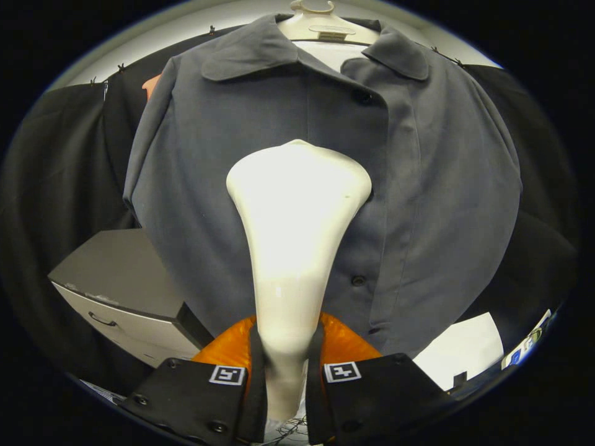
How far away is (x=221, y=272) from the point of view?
0.627 feet

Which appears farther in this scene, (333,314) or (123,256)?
(123,256)

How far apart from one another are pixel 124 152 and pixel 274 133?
3.813 ft

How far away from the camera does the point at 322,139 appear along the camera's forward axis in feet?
0.492

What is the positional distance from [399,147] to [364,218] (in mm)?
79

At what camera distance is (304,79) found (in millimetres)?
126

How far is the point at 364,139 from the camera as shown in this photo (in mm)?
146

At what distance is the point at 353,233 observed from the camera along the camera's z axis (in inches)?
6.88

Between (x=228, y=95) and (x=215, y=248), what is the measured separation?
16.6cm

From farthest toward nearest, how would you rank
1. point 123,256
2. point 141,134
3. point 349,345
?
point 123,256, point 141,134, point 349,345

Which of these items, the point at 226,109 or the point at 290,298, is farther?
the point at 226,109

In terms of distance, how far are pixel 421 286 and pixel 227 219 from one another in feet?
0.760

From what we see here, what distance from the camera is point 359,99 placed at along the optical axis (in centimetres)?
13.0

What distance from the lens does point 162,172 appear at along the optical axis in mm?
157

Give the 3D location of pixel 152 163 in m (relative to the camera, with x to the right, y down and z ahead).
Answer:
(-0.137, -0.067, 0.149)

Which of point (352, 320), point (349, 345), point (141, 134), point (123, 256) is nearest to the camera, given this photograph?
point (349, 345)

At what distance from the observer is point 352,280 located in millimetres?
196

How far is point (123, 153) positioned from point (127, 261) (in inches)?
35.73

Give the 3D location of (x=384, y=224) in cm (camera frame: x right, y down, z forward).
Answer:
(7.7, 0.1, 16.9)

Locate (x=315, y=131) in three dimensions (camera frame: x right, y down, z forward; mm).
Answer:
(16, -85, 148)

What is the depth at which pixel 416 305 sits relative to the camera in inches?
8.23

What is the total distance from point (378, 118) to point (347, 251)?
0.457 feet

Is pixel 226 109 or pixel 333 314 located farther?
pixel 333 314
